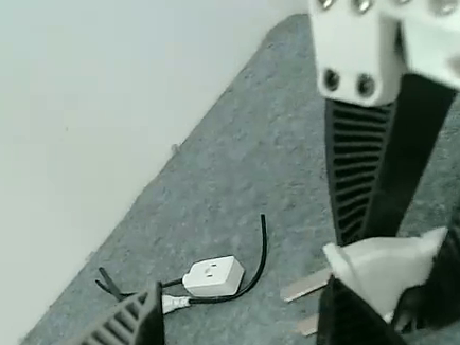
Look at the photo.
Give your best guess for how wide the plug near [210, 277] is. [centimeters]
3.2

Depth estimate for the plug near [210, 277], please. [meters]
0.413

